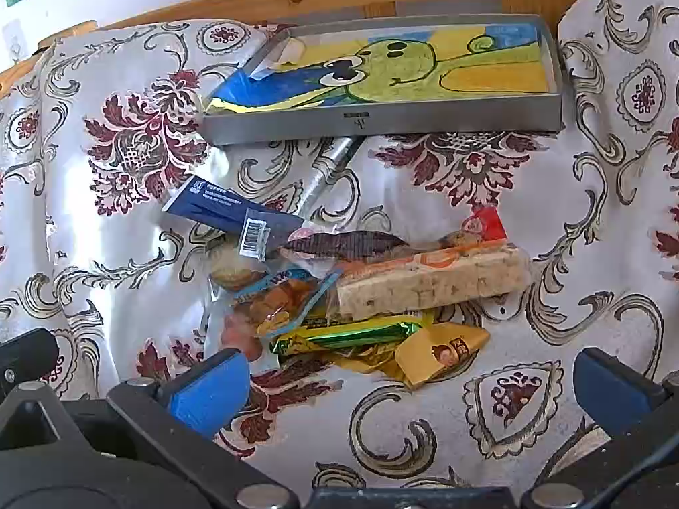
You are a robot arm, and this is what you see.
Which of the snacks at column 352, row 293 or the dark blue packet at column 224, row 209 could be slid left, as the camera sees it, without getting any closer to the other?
The dark blue packet

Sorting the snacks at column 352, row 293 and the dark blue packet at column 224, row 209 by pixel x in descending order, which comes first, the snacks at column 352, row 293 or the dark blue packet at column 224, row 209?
The snacks

